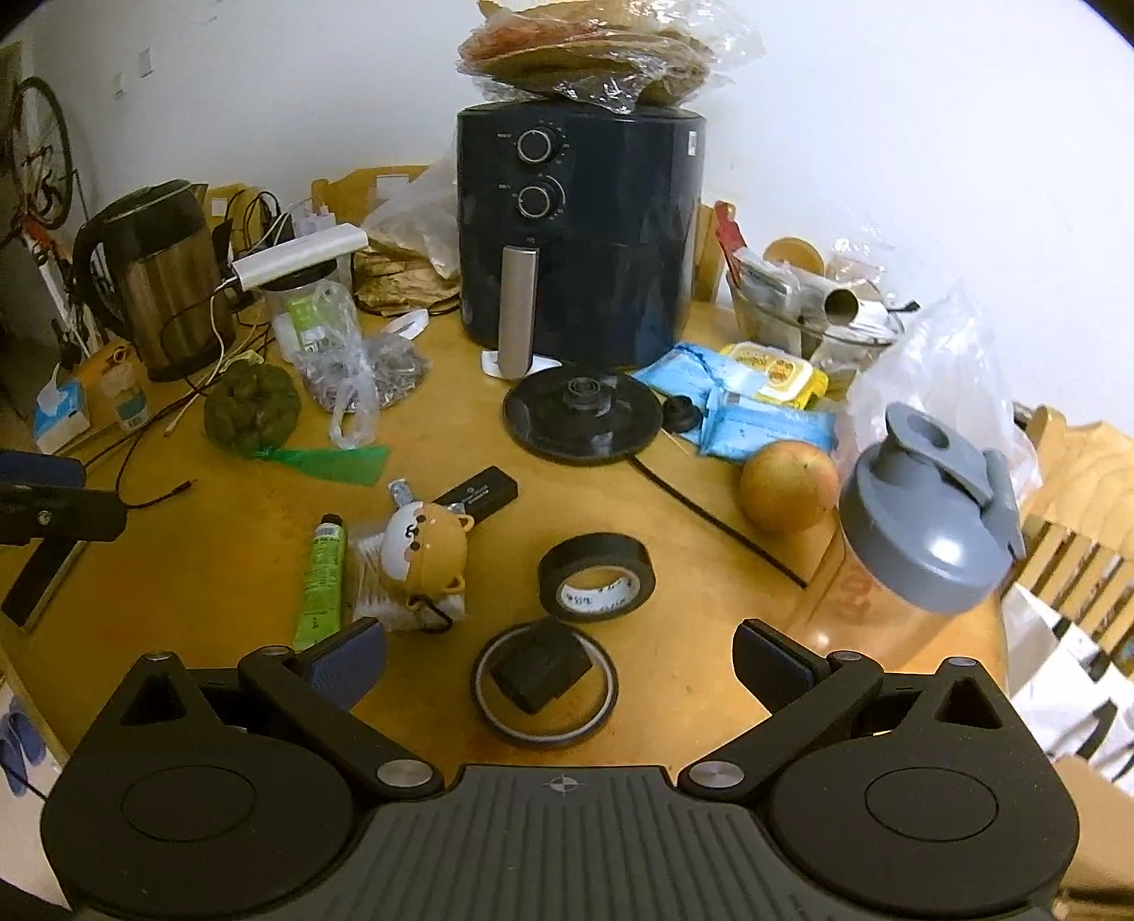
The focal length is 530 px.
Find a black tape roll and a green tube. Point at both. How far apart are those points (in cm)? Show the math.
Black tape roll: at (620, 555), depth ≈ 30.3 cm
Green tube: at (320, 618), depth ≈ 32.6 cm
Difference in the image plane ≈ 20.2 cm
Depth difference = 32.6 - 30.3 = 2.3 cm
Straight-line distance = √(difference in the image plane² + depth difference²) = √(20.2² + 2.3²) = 20.3 cm
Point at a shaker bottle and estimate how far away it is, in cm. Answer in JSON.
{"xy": [927, 542], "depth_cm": 17.4}
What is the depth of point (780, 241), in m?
0.504
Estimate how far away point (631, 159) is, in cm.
39.9
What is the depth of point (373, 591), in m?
0.333
